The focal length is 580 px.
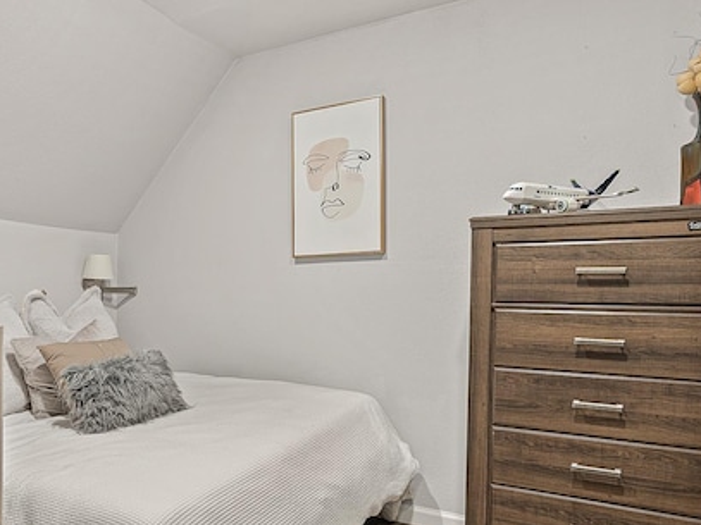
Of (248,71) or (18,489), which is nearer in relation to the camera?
(18,489)

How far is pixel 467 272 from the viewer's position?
2699 mm

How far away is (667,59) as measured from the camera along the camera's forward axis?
2.40 metres

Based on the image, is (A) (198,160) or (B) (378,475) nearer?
(B) (378,475)

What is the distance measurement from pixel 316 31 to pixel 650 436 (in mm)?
2391

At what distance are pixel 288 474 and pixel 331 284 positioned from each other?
4.35ft

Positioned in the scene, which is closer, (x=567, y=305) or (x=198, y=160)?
(x=567, y=305)

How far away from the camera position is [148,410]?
6.95 feet

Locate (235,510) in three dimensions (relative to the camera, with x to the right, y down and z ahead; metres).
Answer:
(-0.31, 0.67, 1.51)

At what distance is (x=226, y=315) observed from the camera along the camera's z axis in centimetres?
330

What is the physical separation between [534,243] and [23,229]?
2673mm

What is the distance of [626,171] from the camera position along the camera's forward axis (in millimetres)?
2445

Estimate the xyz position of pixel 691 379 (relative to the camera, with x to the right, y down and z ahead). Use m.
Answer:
(1.09, 0.38, 1.91)

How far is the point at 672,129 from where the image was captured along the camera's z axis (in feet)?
7.80

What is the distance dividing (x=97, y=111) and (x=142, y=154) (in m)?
0.46

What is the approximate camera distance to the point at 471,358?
85.8 inches

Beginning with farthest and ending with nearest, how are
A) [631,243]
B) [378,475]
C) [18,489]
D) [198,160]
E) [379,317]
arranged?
[198,160] → [379,317] → [378,475] → [631,243] → [18,489]

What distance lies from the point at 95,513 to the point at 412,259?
1843 millimetres

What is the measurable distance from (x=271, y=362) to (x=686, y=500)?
6.50 feet

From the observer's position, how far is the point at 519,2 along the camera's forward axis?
266cm

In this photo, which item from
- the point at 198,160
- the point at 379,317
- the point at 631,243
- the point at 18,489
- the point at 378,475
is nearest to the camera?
the point at 18,489

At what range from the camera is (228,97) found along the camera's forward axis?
132 inches

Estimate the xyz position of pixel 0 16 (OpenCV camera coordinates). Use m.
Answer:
(-1.41, -0.99, 2.29)
